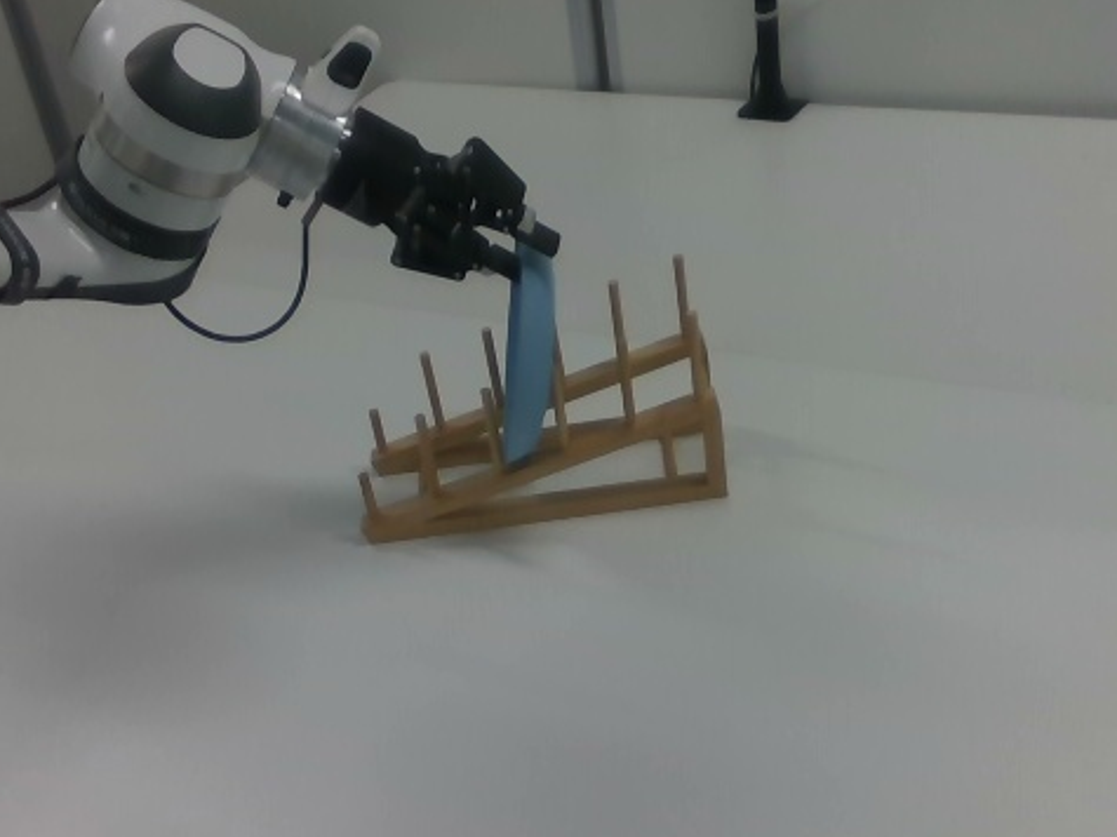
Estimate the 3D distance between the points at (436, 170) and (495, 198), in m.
0.05
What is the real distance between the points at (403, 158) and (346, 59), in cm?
7.8
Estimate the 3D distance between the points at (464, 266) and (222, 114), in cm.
26.1
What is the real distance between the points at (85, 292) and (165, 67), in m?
0.16
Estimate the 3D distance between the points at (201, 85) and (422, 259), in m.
0.26
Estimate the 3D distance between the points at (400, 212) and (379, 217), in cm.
3.4
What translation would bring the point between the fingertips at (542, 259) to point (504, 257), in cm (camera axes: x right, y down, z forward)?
-2.9, -0.3, 0.8
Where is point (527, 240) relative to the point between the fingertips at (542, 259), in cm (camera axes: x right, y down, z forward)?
-1.0, -1.1, -3.1
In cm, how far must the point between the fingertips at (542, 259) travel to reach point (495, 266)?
3.6
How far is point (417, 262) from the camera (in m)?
1.10
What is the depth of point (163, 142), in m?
0.88
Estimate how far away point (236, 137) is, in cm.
90.3
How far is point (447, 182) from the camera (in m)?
1.03
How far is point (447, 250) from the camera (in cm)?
107.7
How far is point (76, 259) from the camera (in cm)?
90.6
